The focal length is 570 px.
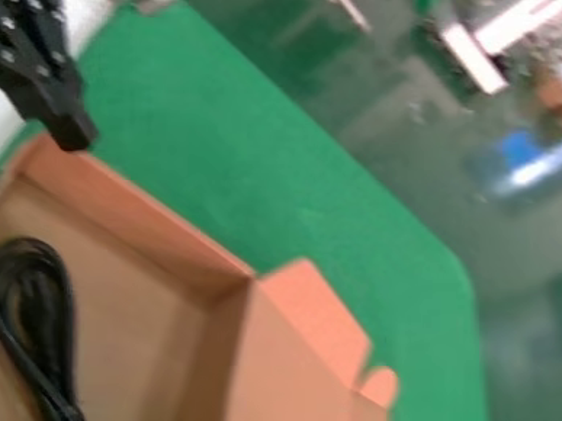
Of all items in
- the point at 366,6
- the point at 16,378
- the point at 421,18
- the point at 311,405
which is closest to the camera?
the point at 16,378

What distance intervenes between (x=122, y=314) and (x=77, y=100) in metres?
0.153

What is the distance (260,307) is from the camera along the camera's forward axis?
1.390ft

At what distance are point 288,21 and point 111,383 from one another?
9.762 feet

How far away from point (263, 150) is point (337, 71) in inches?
108.65

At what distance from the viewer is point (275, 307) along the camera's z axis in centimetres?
44.1

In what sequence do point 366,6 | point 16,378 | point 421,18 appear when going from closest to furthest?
1. point 16,378
2. point 366,6
3. point 421,18

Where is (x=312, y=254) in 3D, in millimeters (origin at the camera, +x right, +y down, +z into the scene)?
(33, 46, 584)

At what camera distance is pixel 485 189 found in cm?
367.7

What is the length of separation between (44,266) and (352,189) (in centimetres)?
42.3

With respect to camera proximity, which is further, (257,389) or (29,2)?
(257,389)

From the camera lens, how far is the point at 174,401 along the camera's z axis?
1.277 ft

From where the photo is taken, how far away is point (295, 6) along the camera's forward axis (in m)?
3.282

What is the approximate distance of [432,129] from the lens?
370.4cm

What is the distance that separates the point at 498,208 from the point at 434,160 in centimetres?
57.0

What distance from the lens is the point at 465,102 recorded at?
4399 millimetres

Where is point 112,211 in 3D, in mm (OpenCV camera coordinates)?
(-118, 1, 405)

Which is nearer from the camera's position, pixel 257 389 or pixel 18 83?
pixel 18 83

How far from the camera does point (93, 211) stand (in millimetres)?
407

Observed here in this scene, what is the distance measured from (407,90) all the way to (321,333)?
139.50 inches

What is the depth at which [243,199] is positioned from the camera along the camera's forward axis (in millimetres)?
554

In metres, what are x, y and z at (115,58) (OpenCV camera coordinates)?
(-0.150, -0.137, 0.532)

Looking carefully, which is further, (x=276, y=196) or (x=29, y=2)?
(x=276, y=196)
